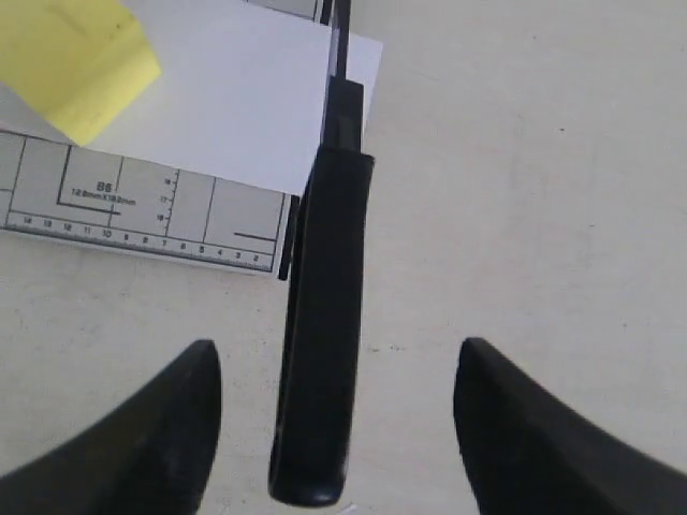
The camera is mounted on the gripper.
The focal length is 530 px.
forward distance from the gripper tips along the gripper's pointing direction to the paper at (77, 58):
144 mm
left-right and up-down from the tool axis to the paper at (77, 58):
112 mm left / 62 mm up
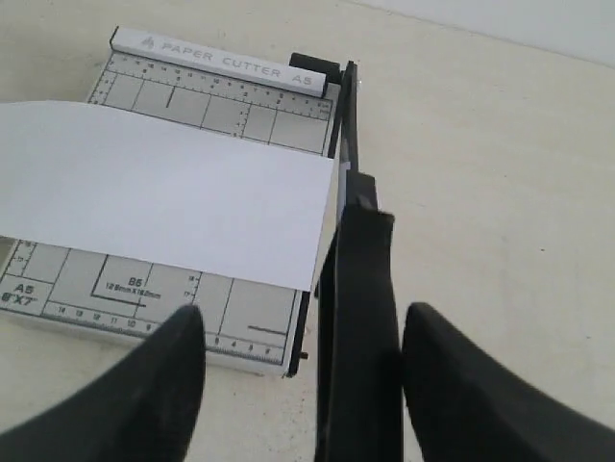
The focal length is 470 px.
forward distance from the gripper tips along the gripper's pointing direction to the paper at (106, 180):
204 mm
